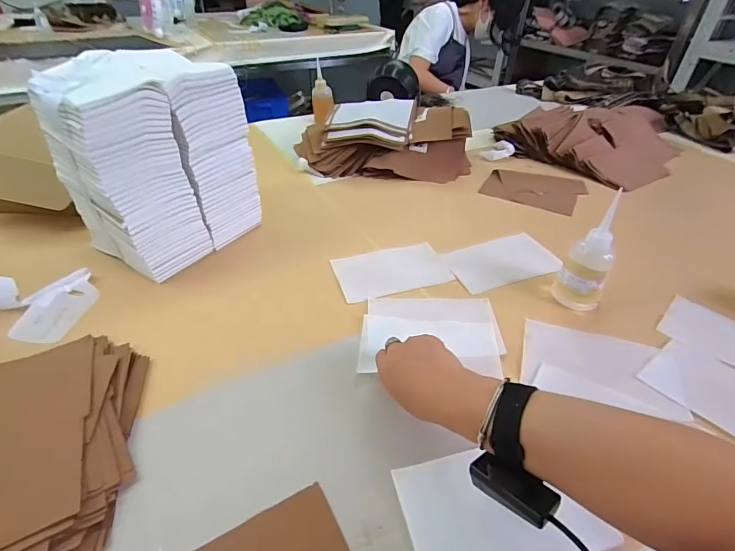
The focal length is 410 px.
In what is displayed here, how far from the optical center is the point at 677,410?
454mm

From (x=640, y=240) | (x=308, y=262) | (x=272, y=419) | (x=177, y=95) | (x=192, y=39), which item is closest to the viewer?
(x=272, y=419)

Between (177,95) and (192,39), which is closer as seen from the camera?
(177,95)

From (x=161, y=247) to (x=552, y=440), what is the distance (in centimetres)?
56.8

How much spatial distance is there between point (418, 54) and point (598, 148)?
855 millimetres

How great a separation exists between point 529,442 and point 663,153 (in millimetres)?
1045

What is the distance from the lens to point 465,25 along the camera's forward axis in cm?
165.7

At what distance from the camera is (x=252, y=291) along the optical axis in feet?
2.101

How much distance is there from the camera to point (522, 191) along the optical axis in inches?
33.53

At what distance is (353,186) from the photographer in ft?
2.903

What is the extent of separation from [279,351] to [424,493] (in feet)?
0.866

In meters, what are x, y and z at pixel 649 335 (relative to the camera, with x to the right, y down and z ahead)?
(0.384, 0.082, 0.555)

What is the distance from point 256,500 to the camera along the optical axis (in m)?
0.415

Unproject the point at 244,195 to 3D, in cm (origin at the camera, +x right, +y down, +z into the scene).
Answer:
(-21.2, -13.7, 70.1)

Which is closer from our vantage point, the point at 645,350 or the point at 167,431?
the point at 167,431

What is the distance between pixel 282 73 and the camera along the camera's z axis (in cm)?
245.0

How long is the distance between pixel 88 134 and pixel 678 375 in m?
0.764

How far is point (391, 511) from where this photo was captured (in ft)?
1.251

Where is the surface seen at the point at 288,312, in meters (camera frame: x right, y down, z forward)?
(-0.117, 0.055, 0.605)

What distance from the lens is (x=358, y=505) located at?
389 mm

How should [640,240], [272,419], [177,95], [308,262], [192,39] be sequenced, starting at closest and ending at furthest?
[272,419]
[177,95]
[308,262]
[640,240]
[192,39]

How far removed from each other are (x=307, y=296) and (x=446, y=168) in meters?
0.473
